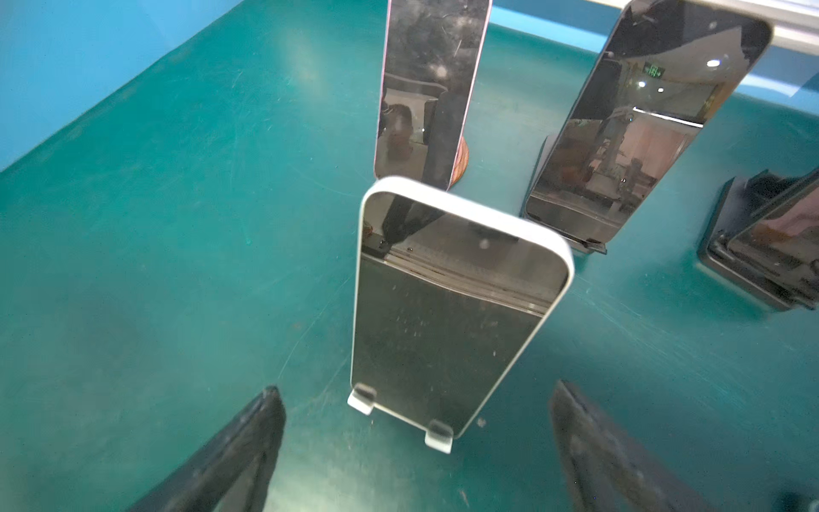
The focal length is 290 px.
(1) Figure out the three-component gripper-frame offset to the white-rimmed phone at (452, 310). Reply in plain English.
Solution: To get to the white-rimmed phone at (452, 310): 0.019 m to the right, 0.009 m up and 0.039 m forward.
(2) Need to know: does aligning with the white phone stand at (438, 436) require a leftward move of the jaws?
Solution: no
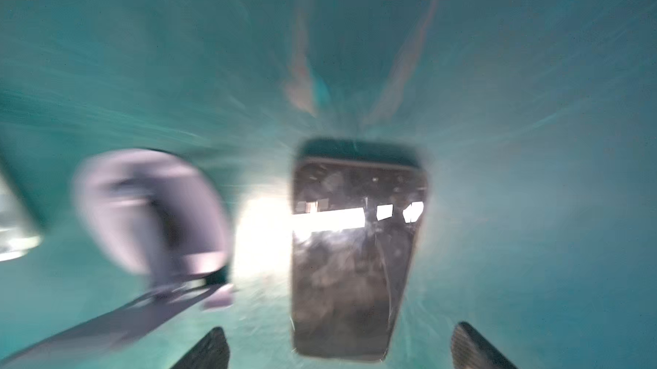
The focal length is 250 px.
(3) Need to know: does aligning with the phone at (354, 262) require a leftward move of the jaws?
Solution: no
